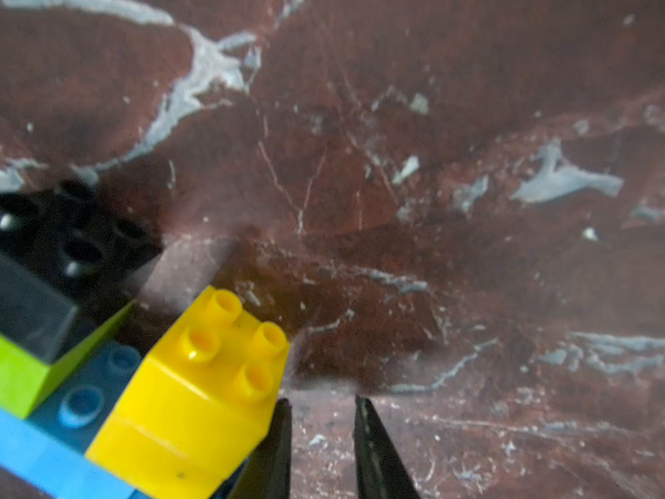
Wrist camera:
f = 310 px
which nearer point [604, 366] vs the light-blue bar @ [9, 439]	light-blue bar @ [9, 439]
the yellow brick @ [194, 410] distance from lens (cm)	7.0
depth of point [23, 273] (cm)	6.4
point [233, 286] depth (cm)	9.5
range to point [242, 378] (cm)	7.3
